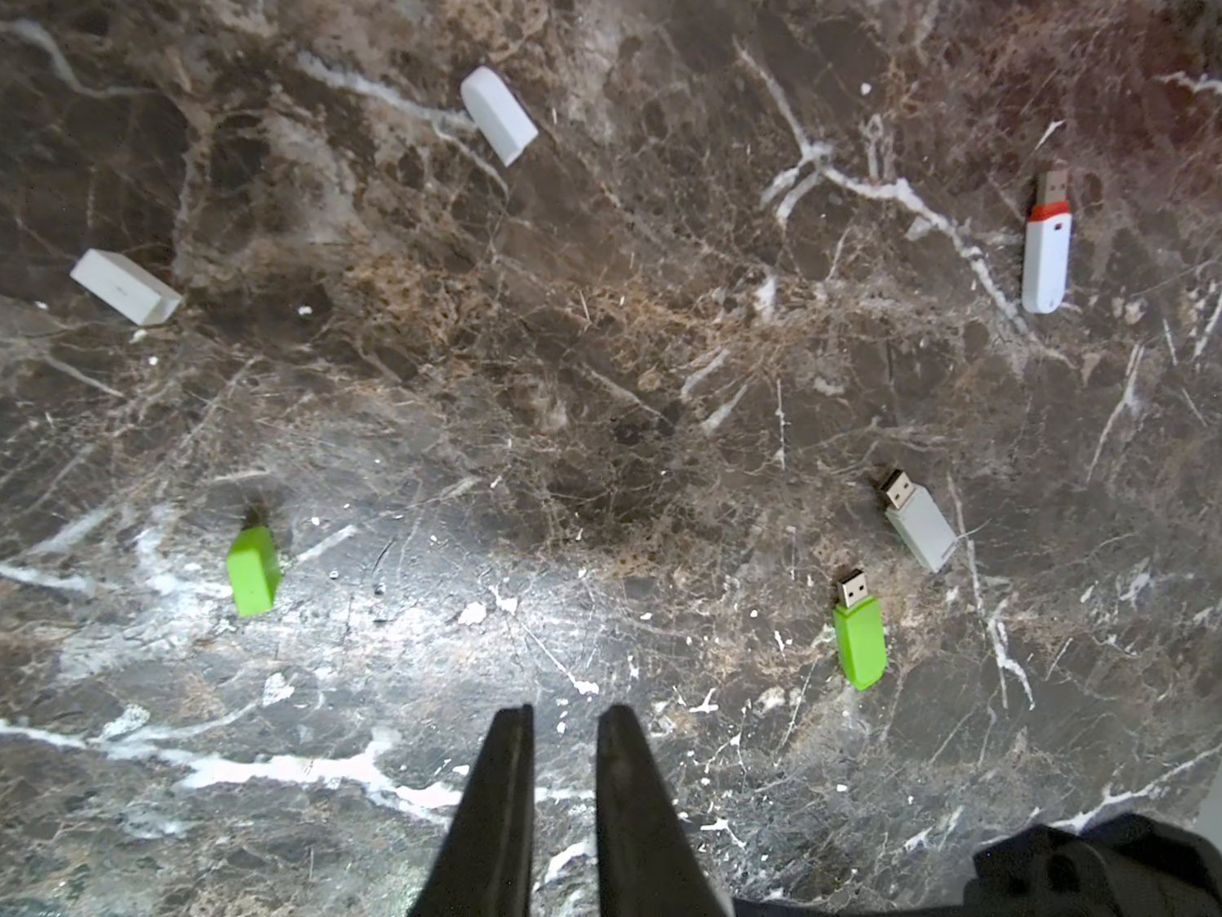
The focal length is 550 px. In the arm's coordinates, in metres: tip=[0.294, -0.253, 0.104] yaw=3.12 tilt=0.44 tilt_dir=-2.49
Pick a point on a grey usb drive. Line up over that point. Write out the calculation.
Grey usb drive: pixel (916, 515)
Going straight down, the gripper lands at: (465, 533)
Gap right in the image ≈ 0.194 m
Gap up in the image ≈ -0.017 m (measured parallel to the ground, though from here the point appears above the landing spot)
Image right, in the arm's axes = (cos(yaw), sin(yaw)) = (cos(3.12), sin(3.12)) = (-1.000, 0.022)
Image up, in the arm's axes = (-sin(yaw), cos(yaw)) = (-0.022, -1.000)
Move = gap right × image right + gap up × image up = 0.194 × (-1.000, 0.022) + (-0.017) × (-0.022, -1.000) = (-0.194, 0.021) m
New position = tip + move = (0.294, -0.253) + (-0.194, 0.021) = (0.100, -0.232) m
Distance to move = √((-0.194)² + 0.021²) = 0.195 m
Lined up to begin with (within 0.02 m)? 0.195 ≥ 0.02, so no
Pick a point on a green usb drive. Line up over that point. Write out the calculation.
Green usb drive: pixel (856, 618)
Going straight down, the gripper lands at: (465, 533)
Gap right in the image ≈ 0.167 m
Gap up in the image ≈ -0.057 m
Image right, in the arm's axes = (cos(yaw), sin(yaw)) = (cos(3.12), sin(3.12)) = (-1.000, 0.022)
Image up, in the arm's axes = (-sin(yaw), cos(yaw)) = (-0.022, -1.000)
Move = gap right × image right + gap up × image up = 0.167 × (-1.000, 0.022) + (-0.057) × (-0.022, -1.000) = (-0.166, 0.061) m
New position = tip + move = (0.294, -0.253) + (-0.166, 0.061) = (0.128, -0.192) m
Distance to move = √((-0.166)² + 0.061²) = 0.177 m
Lined up to begin with (within 0.02 m)? 0.177 ≥ 0.02, so no
